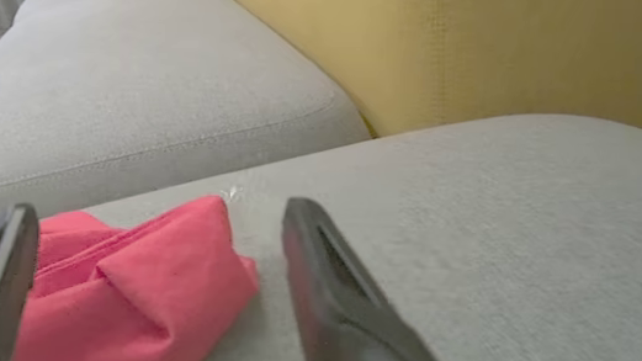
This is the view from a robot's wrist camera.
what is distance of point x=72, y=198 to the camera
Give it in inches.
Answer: 23.1
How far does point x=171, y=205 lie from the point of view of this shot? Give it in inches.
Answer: 16.5
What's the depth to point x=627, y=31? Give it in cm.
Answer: 63.7
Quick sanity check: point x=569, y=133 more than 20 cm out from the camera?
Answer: yes
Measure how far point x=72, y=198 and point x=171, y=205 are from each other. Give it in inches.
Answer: 8.8
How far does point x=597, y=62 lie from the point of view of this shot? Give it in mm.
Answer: 641
